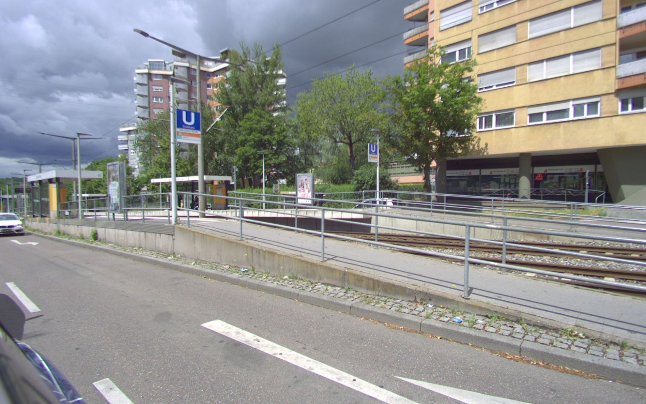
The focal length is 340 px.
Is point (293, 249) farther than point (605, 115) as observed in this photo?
No

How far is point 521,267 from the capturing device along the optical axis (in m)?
7.77

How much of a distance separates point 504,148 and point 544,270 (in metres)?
19.0

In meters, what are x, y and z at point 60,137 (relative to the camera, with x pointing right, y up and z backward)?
(-30.02, 7.19, -38.34)

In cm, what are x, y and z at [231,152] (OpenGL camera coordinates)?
(-1436, 757, -5295)

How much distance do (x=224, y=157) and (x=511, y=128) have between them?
126 ft

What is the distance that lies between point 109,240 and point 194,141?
247 inches

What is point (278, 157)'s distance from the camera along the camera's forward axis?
4932 cm

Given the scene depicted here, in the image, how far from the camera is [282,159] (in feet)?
173

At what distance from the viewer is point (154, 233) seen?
1001 cm

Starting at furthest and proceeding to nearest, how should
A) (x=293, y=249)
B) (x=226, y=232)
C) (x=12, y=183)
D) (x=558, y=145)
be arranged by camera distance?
1. (x=12, y=183)
2. (x=558, y=145)
3. (x=226, y=232)
4. (x=293, y=249)

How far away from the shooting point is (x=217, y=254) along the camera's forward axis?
7.74 m

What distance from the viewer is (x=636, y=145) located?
2018 cm

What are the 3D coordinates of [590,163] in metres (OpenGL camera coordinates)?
(18.52, 2.56, -23.82)

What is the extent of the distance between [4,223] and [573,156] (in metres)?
38.0

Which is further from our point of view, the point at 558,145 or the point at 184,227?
the point at 558,145

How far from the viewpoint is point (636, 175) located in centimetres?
2018

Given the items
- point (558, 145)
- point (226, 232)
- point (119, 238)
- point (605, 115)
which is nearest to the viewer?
point (226, 232)

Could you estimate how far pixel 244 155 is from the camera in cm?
4864

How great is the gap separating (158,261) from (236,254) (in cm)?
270

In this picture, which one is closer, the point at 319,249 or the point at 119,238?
the point at 319,249

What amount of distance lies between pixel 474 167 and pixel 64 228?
94.3 ft

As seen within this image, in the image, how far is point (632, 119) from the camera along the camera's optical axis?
19311 millimetres
